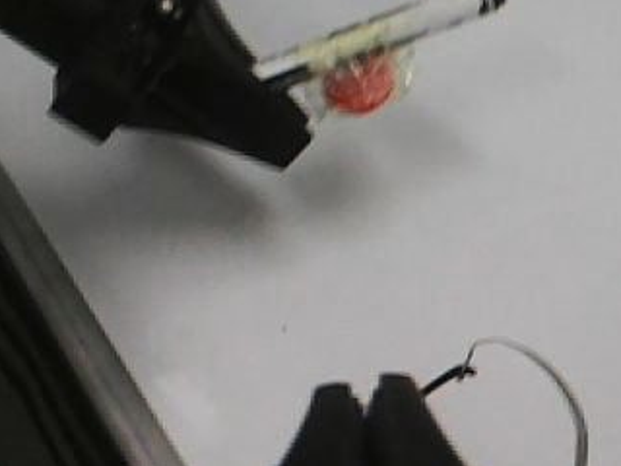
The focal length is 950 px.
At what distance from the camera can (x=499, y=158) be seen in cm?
41.8

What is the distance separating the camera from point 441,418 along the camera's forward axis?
1.242 feet

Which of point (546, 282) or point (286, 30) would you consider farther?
point (286, 30)

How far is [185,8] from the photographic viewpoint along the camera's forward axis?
1.086 feet

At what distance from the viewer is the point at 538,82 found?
0.427 m

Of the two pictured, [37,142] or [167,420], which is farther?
[37,142]

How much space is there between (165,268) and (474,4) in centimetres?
19.3

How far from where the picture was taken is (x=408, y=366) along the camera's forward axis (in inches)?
15.46

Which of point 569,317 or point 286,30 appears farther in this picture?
point 286,30

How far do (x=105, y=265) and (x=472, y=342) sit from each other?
0.614 ft

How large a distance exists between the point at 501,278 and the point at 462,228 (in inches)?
1.18

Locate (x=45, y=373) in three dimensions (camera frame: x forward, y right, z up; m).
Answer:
(0.639, -0.171, -0.091)

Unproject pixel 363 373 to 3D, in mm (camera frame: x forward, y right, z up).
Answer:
(398, 22, -59)

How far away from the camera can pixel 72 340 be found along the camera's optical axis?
0.454 meters

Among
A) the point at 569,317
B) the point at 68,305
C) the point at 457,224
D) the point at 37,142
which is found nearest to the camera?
the point at 569,317

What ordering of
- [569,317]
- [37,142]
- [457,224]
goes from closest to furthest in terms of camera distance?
[569,317] → [457,224] → [37,142]

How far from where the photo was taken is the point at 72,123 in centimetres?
33.6

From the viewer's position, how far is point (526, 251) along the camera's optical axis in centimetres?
39.5

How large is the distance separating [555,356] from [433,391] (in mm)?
51

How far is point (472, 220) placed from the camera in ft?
1.345

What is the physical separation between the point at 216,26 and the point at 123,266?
0.168m

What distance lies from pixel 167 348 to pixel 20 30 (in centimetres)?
16.6

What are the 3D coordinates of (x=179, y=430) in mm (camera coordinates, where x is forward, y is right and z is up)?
(417, -56, -84)
